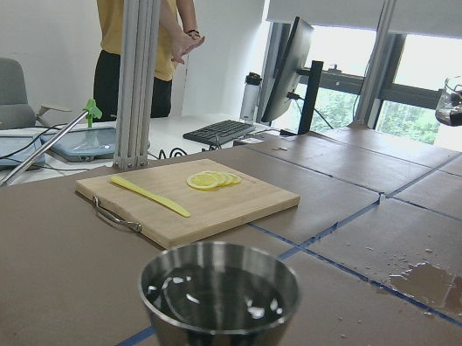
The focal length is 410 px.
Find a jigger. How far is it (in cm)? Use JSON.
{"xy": [209, 321], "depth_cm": 21.0}
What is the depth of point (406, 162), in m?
1.187
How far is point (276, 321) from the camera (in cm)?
18.5
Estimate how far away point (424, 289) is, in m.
0.529
